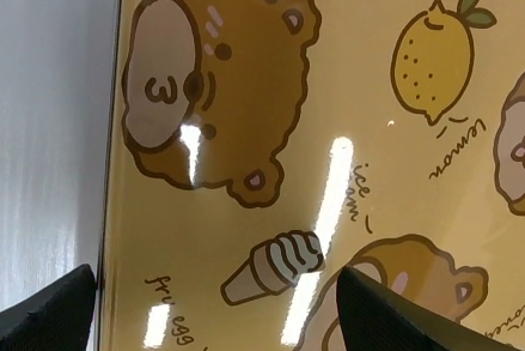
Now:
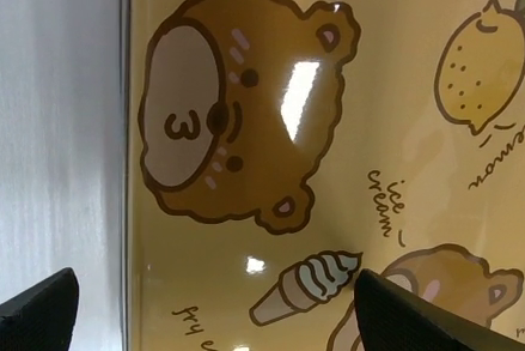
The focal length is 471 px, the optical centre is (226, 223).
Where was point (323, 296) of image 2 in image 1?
moved
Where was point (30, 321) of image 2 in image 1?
on the gripper
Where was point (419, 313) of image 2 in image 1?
on the gripper
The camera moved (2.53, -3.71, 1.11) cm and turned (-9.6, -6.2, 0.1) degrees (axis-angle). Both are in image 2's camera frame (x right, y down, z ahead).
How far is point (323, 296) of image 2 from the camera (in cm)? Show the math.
Match in image 1: it moved, so can't triangulate
Depth ≈ 15.7 cm
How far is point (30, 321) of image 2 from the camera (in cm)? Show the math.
Match in image 1: it moves with the camera, so can't triangulate
Depth ≈ 10.7 cm
